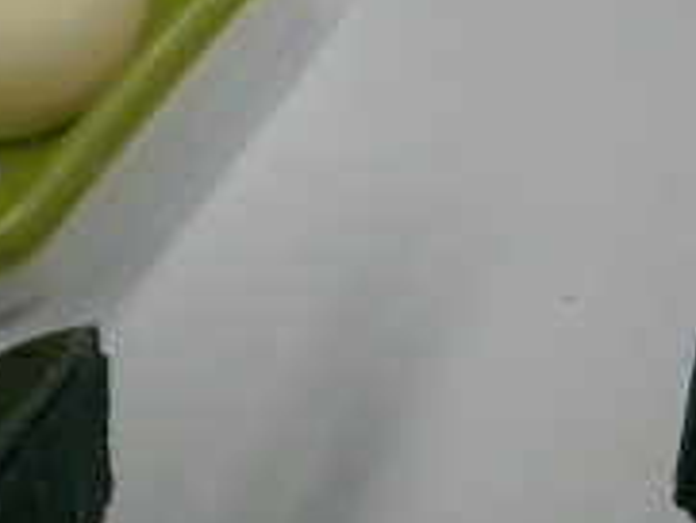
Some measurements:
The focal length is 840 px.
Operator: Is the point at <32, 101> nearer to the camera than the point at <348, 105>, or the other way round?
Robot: Should be the point at <32, 101>.
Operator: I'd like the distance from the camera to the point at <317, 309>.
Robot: Its depth is about 19.4 centimetres.
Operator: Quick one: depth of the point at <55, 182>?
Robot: Maybe 15.9 centimetres.
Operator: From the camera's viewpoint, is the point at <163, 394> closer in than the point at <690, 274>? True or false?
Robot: true
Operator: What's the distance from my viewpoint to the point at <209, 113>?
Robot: 20.8 centimetres from the camera.
